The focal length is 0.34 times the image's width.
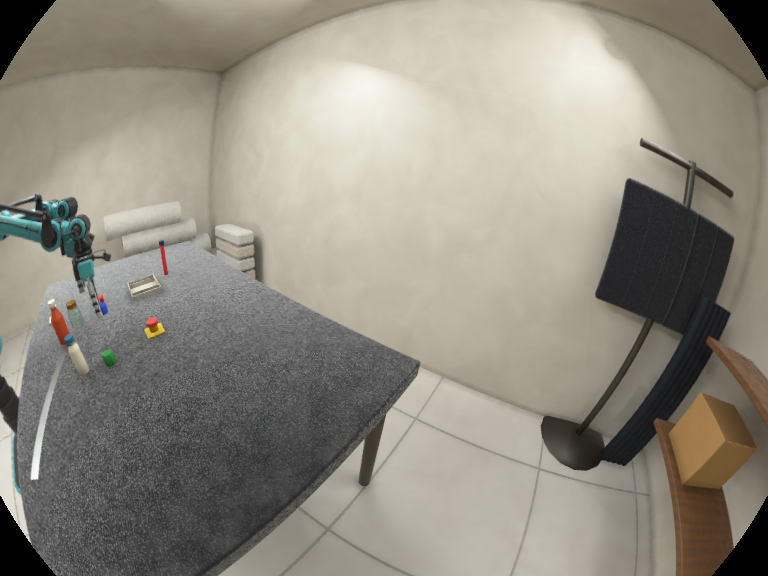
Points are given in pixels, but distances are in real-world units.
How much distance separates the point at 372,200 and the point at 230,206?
1981 mm

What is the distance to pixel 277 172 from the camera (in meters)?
2.020

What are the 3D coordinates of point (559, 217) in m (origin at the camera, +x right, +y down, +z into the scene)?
(0.887, -0.356, 1.092)

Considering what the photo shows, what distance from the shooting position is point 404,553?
665mm

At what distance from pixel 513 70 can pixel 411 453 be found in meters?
2.087

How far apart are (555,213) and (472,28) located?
3.904ft

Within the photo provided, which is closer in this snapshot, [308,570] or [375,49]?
[308,570]

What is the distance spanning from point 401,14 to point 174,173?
115.78 inches

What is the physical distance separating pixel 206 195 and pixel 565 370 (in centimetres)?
412.0

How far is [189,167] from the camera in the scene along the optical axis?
94.61 inches

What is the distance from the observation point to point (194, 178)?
2.525 m

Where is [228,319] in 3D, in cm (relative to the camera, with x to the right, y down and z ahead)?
(-50.4, 10.2, 74.6)

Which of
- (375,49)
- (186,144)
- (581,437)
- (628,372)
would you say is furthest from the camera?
(186,144)

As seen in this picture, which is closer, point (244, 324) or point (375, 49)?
point (244, 324)

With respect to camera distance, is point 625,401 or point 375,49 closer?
point 625,401

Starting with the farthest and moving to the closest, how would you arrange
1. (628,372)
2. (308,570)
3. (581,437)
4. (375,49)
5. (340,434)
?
1. (375,49)
2. (581,437)
3. (628,372)
4. (308,570)
5. (340,434)

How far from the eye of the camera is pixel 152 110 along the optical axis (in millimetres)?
1642

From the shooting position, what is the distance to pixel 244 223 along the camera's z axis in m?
2.495

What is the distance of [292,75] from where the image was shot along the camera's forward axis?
1636 millimetres

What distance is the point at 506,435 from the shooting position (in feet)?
4.195

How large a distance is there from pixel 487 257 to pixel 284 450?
131.0 centimetres

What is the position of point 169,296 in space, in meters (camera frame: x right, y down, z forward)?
(-0.842, 0.033, 0.793)

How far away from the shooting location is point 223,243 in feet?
7.518
